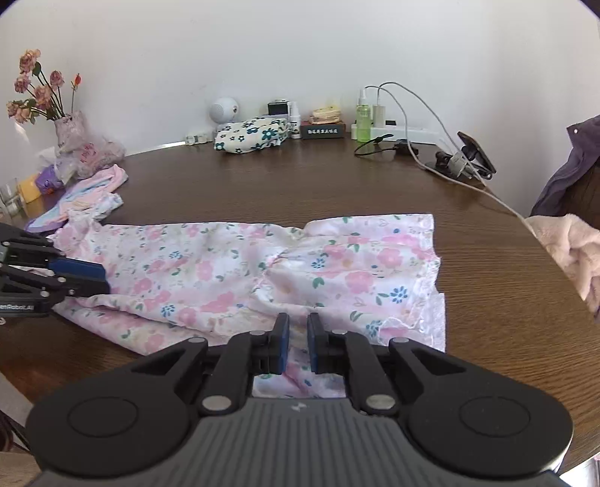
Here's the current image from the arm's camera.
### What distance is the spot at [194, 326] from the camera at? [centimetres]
about 15.2 centimetres

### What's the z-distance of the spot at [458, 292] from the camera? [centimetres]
about 18.8 centimetres

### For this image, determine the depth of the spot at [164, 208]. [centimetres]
about 35.7 centimetres

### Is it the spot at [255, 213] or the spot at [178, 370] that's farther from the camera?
the spot at [255, 213]

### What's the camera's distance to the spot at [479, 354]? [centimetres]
about 14.1 centimetres

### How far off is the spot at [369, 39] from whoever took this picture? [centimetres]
about 55.9 centimetres

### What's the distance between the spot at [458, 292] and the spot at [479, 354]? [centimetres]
about 5.8 centimetres

